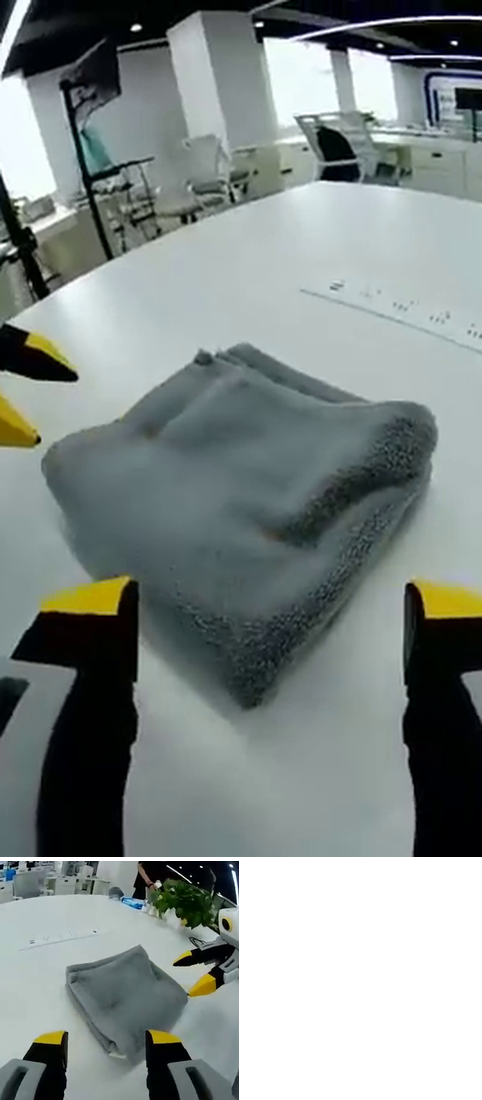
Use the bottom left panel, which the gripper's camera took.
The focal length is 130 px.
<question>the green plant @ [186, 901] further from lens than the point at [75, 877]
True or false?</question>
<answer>false</answer>
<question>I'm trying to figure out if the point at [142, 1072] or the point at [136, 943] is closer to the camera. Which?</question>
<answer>the point at [142, 1072]</answer>
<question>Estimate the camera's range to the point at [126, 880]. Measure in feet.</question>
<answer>7.9 feet</answer>
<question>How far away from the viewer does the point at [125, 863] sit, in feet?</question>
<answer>7.0 feet</answer>
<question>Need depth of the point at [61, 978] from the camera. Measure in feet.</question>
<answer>0.8 feet</answer>
